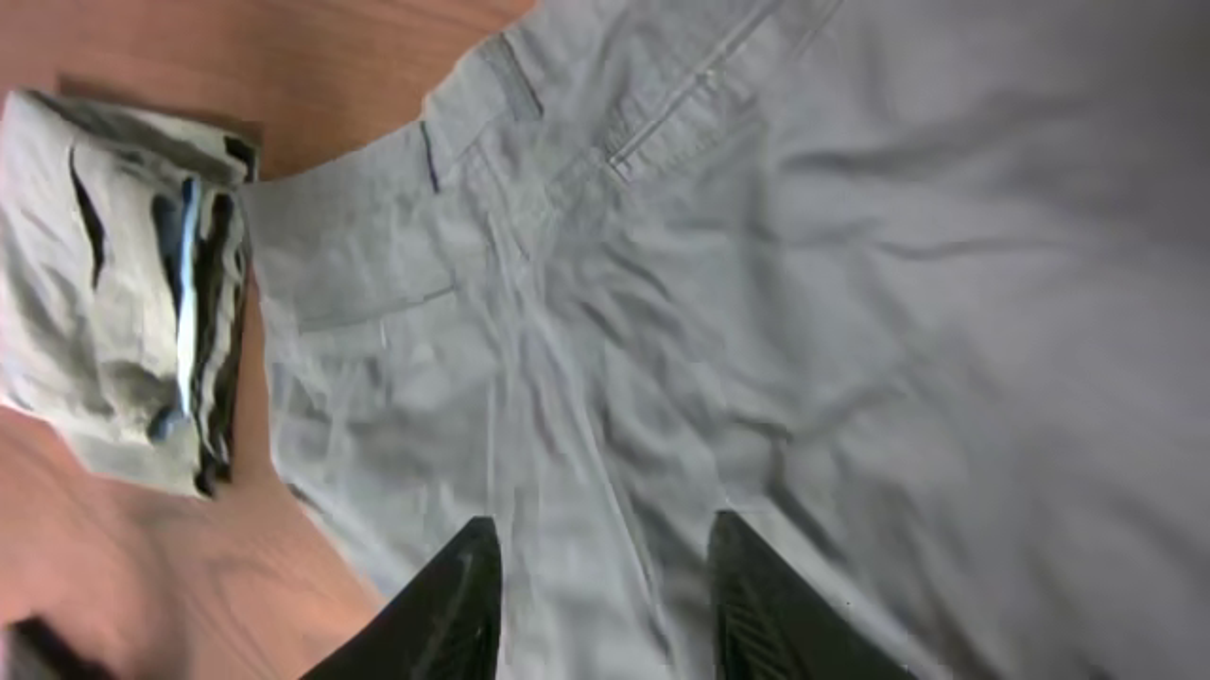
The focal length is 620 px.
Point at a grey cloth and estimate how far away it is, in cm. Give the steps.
Position in the image: (116, 365)
Endpoints: (103, 472), (129, 111)
Size in pixels = √((129 - 103)² + (472 - 111)²) = 362 px
Actual size ≈ 29.2 cm
Distance = focal length × actual size / size in pixels = 620 × 29.2 / 362 = 50.0 cm
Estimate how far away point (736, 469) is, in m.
0.296
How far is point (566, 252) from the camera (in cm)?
33.2
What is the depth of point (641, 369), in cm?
31.5
